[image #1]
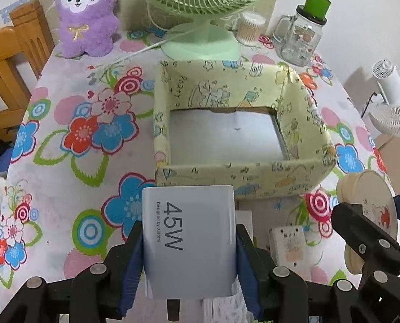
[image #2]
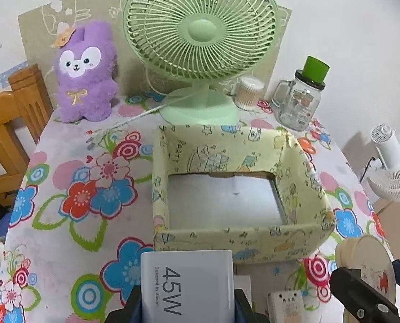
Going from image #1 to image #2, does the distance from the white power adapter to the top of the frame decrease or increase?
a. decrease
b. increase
b
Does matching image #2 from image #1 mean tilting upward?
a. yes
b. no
a
